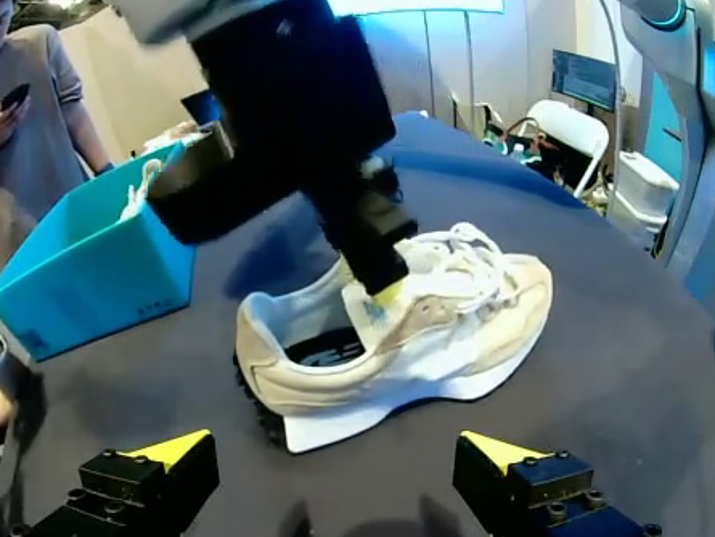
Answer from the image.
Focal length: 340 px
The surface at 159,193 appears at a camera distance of 12.7 centimetres.
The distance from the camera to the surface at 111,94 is 176.0 centimetres.
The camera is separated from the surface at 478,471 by 8.6 centimetres.
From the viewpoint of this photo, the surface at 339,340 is 26.8 centimetres away.
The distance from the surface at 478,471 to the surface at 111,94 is 282.1 centimetres.
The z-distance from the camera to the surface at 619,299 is 32.0 centimetres.
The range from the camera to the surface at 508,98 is 212.0 centimetres.
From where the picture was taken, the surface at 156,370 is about 31.3 centimetres away.
